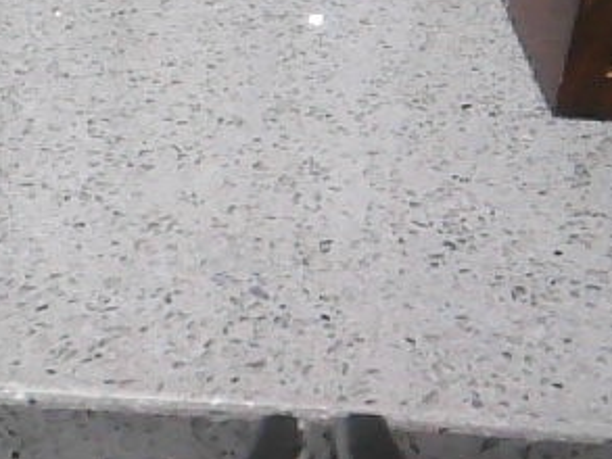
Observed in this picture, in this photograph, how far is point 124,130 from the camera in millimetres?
256

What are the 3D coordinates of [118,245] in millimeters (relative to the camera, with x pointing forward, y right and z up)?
(221, -40, -3)

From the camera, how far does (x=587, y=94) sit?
0.267m

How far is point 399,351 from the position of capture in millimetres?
199

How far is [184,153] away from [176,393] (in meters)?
0.079

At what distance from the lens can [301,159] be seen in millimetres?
250

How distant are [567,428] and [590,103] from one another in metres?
0.111

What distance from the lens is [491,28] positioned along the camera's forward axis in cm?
31.2

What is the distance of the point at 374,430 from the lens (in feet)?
0.354

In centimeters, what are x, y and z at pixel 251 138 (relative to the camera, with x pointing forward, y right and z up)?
(25.6, -1.4, 2.3)

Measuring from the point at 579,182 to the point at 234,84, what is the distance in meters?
0.095

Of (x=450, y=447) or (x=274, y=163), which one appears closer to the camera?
(x=450, y=447)

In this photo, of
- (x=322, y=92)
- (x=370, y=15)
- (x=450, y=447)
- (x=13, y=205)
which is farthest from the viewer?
(x=370, y=15)

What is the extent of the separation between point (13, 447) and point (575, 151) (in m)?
0.150

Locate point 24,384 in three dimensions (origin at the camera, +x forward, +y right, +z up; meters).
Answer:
(0.188, -0.051, -0.028)

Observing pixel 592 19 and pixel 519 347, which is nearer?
pixel 519 347

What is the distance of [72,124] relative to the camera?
0.257 meters

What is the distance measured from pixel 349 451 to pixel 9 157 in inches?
6.52

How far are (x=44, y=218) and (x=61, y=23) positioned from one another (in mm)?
94

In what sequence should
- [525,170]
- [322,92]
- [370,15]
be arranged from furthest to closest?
[370,15], [322,92], [525,170]

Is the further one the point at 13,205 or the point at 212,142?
the point at 212,142

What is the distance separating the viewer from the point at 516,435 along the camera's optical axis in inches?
7.25

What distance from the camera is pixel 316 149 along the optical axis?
253 mm
